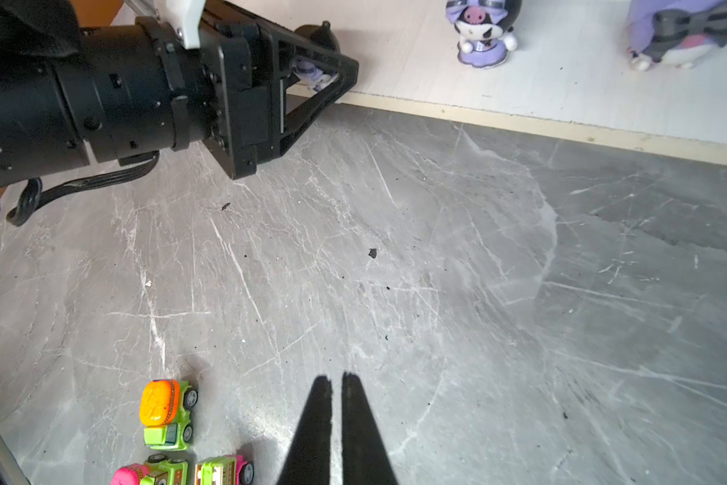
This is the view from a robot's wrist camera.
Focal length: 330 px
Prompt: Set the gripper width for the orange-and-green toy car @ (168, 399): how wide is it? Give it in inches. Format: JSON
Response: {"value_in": 1.5}

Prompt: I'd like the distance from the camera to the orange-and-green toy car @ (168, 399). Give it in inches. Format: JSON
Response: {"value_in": 10.2}

